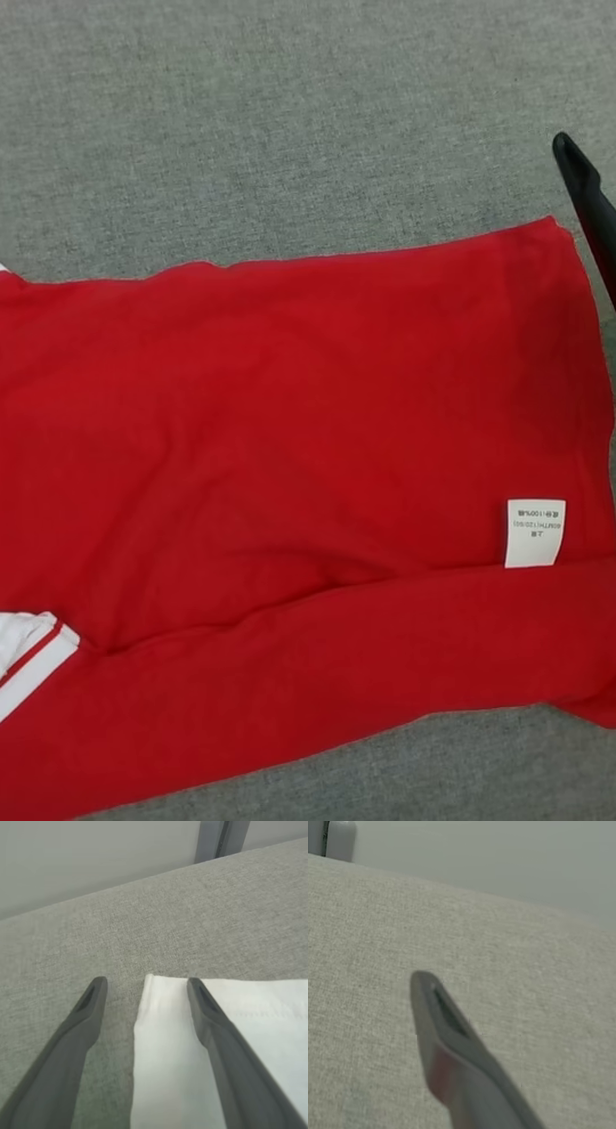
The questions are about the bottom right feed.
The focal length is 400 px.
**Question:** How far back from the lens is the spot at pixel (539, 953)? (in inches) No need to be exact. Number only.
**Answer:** 10

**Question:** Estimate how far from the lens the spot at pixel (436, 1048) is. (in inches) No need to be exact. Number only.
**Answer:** 3

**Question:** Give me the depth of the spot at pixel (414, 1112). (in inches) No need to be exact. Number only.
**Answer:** 6

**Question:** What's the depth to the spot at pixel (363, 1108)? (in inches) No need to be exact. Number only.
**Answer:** 6

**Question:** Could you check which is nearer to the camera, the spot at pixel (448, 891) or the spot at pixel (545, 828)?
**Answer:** spot at pixel (448, 891)

